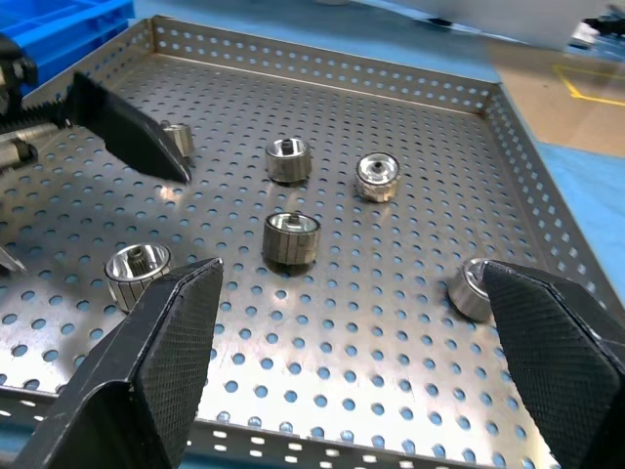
- Need the closer of the surface at (404, 198) and the surface at (73, 318) to the camera.
- The surface at (73, 318)
- Along the camera's viewing axis, how much farther is the surface at (138, 227) than the surface at (437, 413)?
- 5.6 centimetres
- Does the surface at (45, 263) lie beyond 10 centimetres of the camera?
- Yes
- Along the viewing direction, how far away is the surface at (290, 416)?
- 17.9 centimetres
